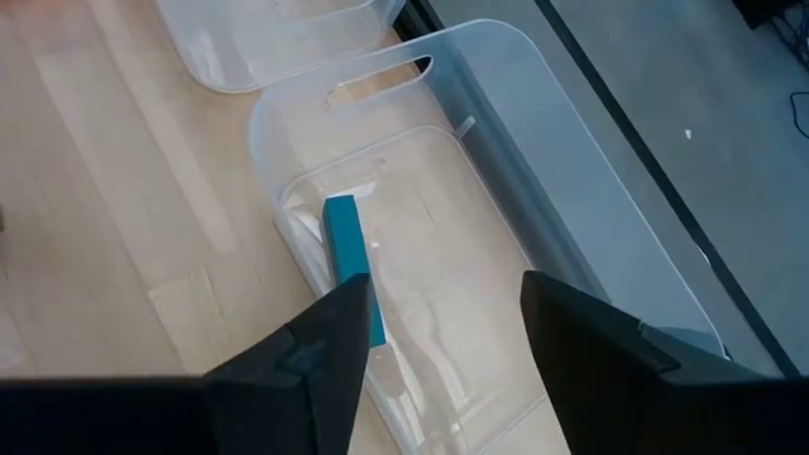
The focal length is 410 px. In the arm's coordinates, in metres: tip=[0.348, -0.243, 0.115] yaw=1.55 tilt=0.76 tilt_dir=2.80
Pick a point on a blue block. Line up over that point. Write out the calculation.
Blue block: at (341, 215)
Spot straight below the gripper: (362, 337)
Gap right in the picture ≈ -0.018 m
Gap up in the picture ≈ 0.054 m
Picture right, in the arm's axes = (cos(yaw), sin(yaw)) = (cos(1.55), sin(1.55)) = (0.021, 1.000)
Picture up, in the arm's axes = (-sin(yaw), cos(yaw)) = (-1.000, 0.021)
Move = gap right * picture right + gap up * picture up = -0.018 * (0.021, 1.000) + 0.054 * (-1.000, 0.021) = (-0.054, -0.017) m
Goal = tip + move = (0.348, -0.243) + (-0.054, -0.017) = (0.294, -0.260) m
Distance to move = sqrt((-0.054)^2 + (-0.017)^2) = 0.057 m
Lined up before moving (within 0.02 m)? 0.057 >= 0.02, so no
